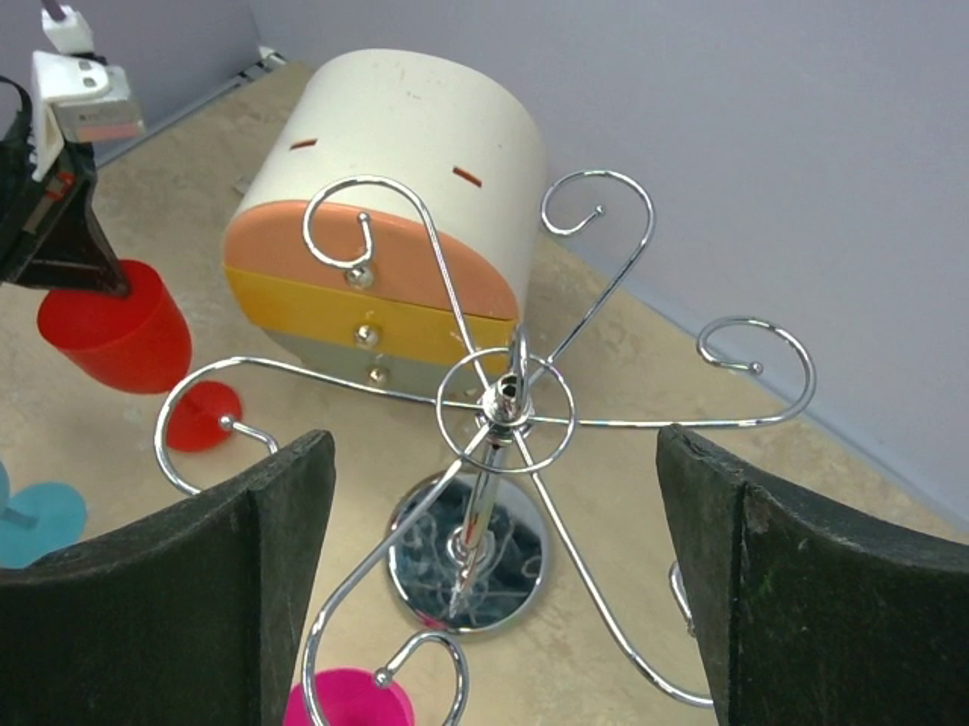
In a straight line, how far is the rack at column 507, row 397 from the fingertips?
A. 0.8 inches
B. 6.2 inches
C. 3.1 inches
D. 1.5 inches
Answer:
C. 3.1 inches
